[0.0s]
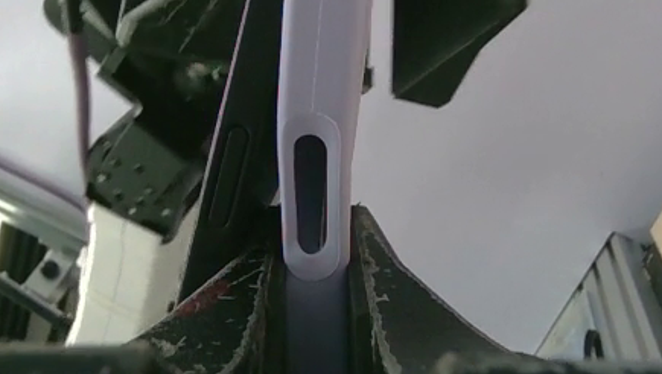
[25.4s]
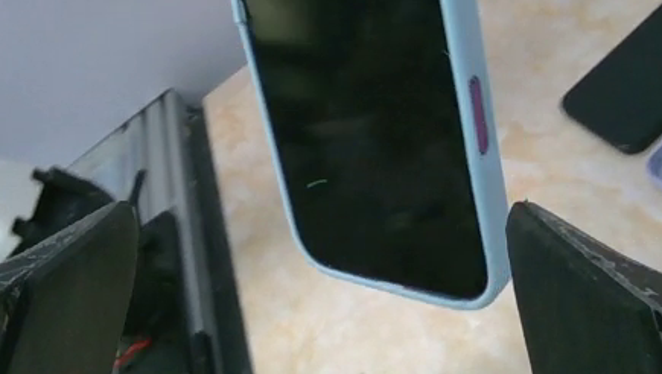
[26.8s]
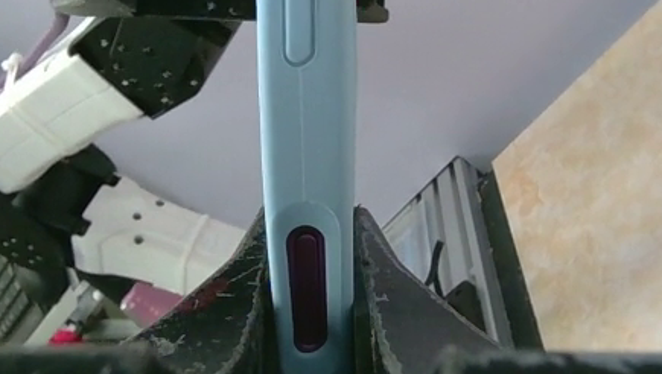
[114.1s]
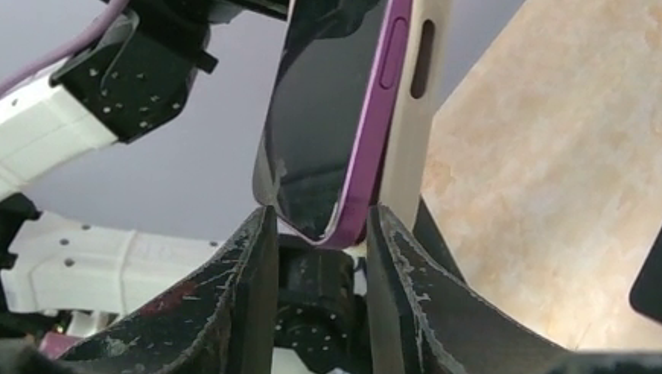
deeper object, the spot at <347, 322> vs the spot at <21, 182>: The spot at <347, 322>.
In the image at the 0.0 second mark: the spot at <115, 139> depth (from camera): 13.8 inches.
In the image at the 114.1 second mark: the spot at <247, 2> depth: 9.8 inches.
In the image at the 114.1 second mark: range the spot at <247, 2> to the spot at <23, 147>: 9.0 inches.
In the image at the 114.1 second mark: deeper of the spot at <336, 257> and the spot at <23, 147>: The spot at <336, 257>.
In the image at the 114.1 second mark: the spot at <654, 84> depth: 19.0 inches.
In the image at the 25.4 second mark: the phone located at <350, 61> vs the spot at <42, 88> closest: The phone located at <350, 61>.
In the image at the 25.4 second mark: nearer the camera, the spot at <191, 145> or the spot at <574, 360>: The spot at <574, 360>.
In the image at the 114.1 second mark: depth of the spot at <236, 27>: 28.7 inches.
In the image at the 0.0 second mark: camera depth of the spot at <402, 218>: 29.2 inches.
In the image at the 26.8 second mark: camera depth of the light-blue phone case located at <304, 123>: 3.3 inches.
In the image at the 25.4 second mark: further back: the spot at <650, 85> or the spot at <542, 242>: The spot at <650, 85>.
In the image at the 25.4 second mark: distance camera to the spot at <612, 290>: 3.8 inches.
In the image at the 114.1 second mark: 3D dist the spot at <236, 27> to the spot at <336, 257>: 12.8 inches.
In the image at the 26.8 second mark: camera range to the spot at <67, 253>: 19.5 inches.
